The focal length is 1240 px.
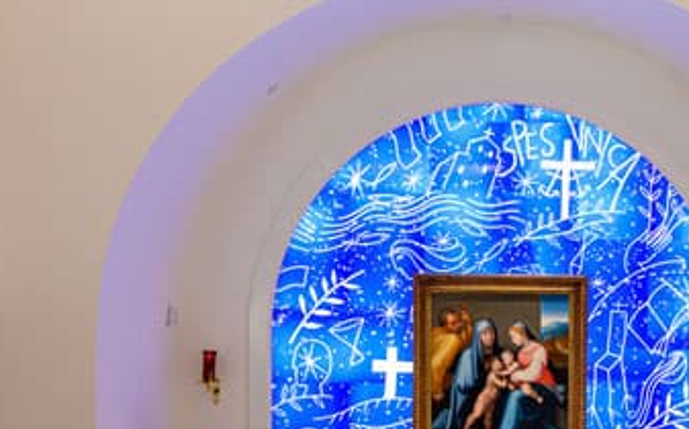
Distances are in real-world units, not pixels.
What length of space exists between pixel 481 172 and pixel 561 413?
197 cm

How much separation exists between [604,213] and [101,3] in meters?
4.17

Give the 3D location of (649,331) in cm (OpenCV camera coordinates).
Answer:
(240, 93, 956)

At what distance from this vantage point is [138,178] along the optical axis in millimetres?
8013

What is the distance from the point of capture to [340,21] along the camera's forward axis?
8.79 meters

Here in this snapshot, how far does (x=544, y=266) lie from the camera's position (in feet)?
31.5

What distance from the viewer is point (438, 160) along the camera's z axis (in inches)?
383

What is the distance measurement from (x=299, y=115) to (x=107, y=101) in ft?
6.98

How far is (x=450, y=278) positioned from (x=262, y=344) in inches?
60.7

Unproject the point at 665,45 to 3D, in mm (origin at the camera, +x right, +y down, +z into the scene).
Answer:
(2394, -1260, 9007)

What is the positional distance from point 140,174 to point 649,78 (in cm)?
406

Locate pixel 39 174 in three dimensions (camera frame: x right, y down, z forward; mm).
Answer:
(-1827, -245, 7717)

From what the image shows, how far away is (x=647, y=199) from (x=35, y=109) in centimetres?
469

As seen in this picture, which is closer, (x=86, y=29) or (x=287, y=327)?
(x=86, y=29)

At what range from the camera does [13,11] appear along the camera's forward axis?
7.61 metres

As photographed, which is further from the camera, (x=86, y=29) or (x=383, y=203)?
(x=383, y=203)

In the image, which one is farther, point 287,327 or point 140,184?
point 287,327

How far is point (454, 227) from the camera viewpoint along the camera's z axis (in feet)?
31.7

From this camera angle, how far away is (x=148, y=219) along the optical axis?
28.1 ft

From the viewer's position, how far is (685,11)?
807cm

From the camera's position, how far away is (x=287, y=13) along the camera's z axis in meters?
8.19
